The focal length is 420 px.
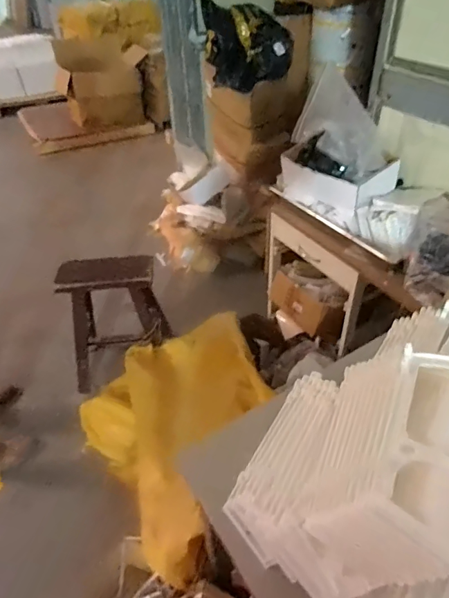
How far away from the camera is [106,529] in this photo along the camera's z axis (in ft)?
5.407

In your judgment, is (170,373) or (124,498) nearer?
(170,373)

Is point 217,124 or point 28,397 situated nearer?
point 28,397

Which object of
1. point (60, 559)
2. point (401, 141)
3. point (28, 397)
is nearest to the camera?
point (401, 141)

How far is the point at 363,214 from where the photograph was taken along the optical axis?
3.675 ft

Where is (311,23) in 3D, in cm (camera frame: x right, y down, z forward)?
(44.1, -139.0, 207.7)

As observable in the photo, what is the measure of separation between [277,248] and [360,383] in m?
0.915

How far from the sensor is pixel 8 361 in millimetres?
1893

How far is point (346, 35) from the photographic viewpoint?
196.2 cm

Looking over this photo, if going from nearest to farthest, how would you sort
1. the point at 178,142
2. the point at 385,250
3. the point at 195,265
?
the point at 385,250
the point at 195,265
the point at 178,142

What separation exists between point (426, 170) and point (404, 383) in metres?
0.918

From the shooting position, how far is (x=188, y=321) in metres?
2.501

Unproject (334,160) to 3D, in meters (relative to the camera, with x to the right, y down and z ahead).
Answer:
(0.327, -0.410, 1.223)

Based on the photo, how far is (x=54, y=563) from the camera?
1606mm

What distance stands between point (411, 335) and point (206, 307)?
5.716ft

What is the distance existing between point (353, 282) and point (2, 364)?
154.2 centimetres

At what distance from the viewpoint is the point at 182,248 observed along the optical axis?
2239mm

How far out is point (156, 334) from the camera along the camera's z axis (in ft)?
5.338

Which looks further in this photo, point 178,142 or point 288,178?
point 178,142

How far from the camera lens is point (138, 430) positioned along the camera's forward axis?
4.383 ft

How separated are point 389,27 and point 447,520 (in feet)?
4.161

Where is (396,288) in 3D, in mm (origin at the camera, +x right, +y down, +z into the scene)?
(451, -27, 1080)

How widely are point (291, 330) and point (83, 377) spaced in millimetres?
844
